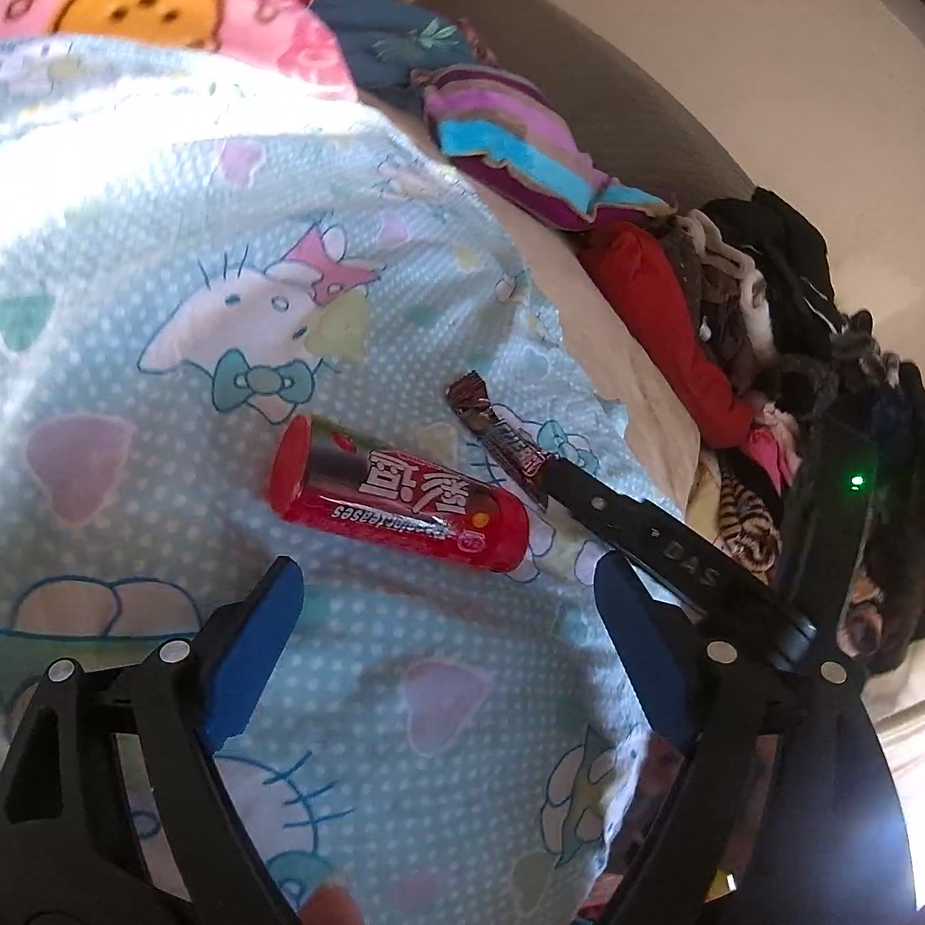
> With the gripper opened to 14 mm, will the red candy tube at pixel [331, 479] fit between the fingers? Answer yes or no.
no
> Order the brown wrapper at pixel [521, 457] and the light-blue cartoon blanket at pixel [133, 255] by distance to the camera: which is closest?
The light-blue cartoon blanket sits closer.
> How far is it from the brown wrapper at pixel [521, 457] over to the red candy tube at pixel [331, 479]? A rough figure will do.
Around 13 cm.
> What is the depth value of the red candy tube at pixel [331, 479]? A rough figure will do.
Maybe 12 cm.
